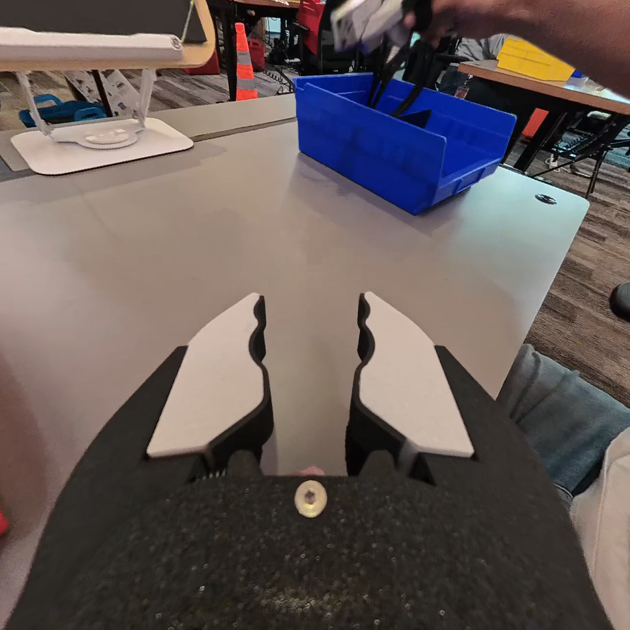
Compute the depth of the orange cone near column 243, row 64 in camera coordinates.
Close to 160.0 centimeters.
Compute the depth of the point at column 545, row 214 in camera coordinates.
Close to 42.8 centimeters.
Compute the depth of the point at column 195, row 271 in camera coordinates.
Close to 27.1 centimeters.
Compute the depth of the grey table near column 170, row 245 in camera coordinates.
Close to 29.2 centimeters.
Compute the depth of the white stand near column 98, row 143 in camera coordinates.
Close to 41.0 centimeters.
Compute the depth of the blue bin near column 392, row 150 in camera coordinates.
Close to 34.9 centimeters.
